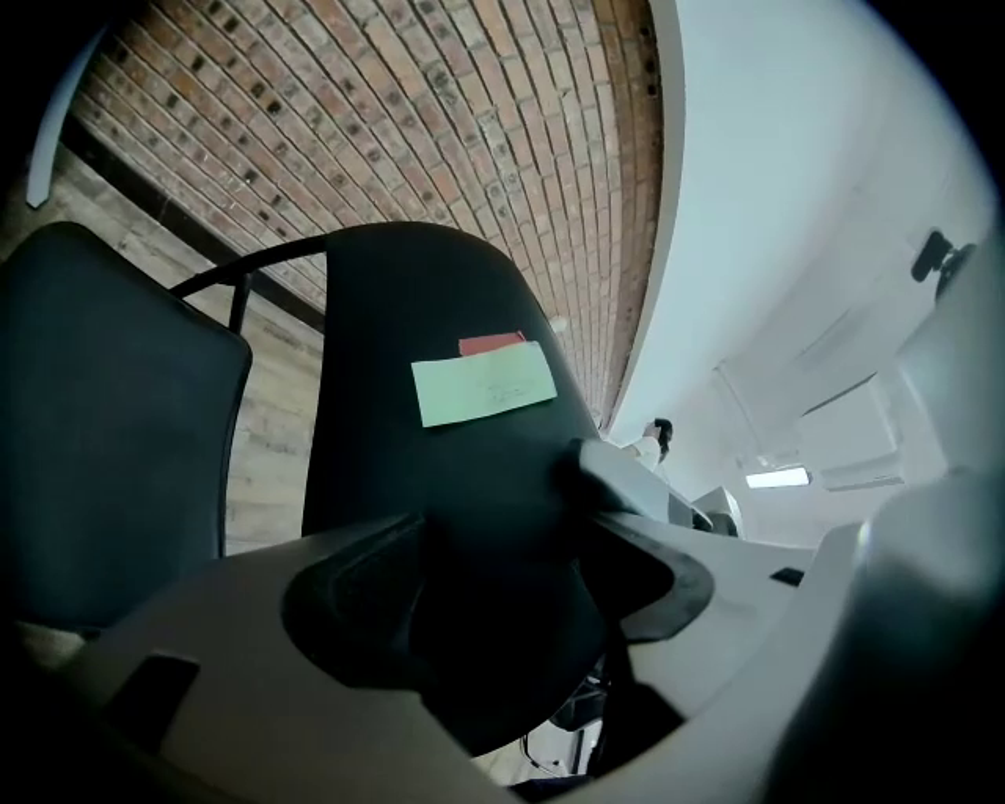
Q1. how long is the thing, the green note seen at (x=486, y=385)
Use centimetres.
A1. 7.2 cm

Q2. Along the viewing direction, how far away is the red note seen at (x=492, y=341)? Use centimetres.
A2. 13.9 cm

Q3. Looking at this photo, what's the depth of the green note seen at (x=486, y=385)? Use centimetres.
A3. 12.2 cm

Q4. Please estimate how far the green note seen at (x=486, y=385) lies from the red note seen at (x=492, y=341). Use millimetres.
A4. 32 mm

